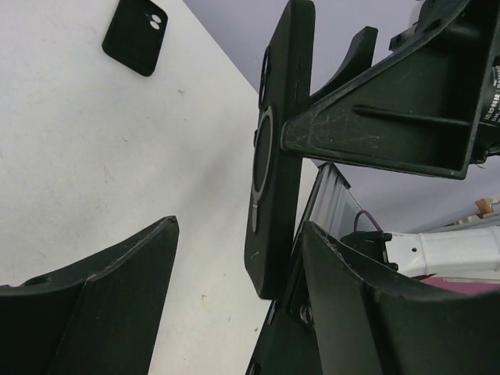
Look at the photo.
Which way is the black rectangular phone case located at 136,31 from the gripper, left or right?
left
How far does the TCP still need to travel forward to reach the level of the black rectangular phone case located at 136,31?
39.1 centimetres
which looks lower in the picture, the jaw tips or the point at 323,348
the point at 323,348
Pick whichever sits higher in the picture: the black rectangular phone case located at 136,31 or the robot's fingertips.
the black rectangular phone case located at 136,31
